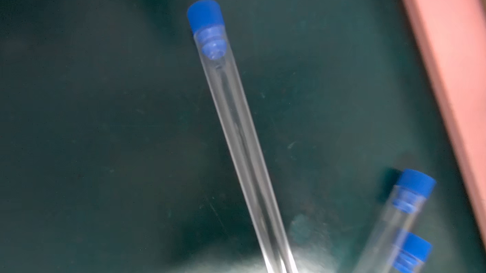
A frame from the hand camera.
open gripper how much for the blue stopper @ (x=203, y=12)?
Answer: 0.015 m
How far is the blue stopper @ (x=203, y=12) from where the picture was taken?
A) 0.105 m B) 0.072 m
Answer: A) 0.105 m
